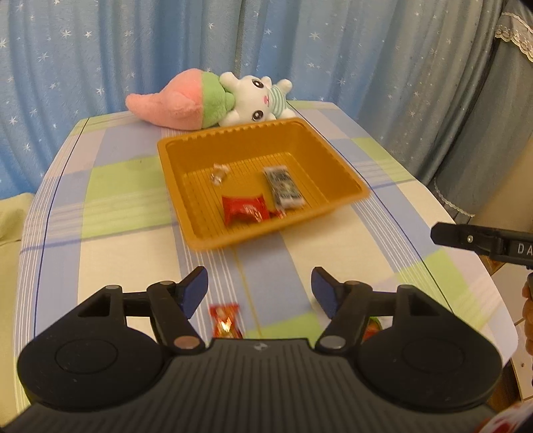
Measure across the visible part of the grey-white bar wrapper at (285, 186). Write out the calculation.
True size: about 4.1 cm
Edges: (271, 191), (295, 183)
Apparent size = sqrt((295 - 271)^2 + (191 - 183)^2) = 25 px
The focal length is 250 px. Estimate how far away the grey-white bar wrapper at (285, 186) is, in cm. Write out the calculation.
Depth = focal length * true size / apparent size = 250 * 4.1 / 25 = 41.0 cm
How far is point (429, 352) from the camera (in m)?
0.047
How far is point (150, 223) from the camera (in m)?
0.343
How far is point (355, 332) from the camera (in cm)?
6.4
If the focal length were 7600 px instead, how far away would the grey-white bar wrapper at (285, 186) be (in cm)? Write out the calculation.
Depth = focal length * true size / apparent size = 7600 * 4.1 / 25 = 1246.4 cm
